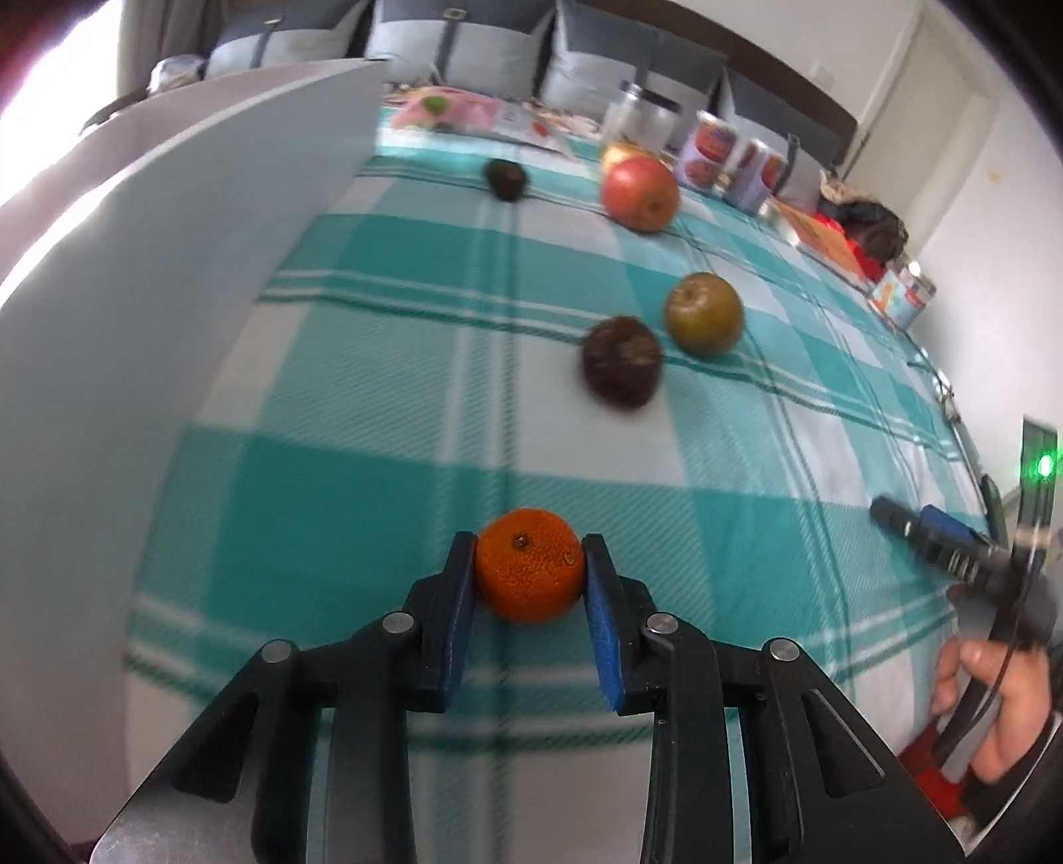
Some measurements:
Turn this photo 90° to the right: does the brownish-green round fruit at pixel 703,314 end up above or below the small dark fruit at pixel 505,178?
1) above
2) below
2)
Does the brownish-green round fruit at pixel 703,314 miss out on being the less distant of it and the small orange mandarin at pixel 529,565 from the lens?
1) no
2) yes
2)
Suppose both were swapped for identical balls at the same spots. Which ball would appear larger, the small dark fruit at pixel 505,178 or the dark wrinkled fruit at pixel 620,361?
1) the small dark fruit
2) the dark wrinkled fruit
2)
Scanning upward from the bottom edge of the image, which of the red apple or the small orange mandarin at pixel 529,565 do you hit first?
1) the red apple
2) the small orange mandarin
2)
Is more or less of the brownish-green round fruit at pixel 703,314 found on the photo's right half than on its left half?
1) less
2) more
2)
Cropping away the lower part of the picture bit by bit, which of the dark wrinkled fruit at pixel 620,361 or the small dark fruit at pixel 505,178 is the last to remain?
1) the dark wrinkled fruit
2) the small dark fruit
2)
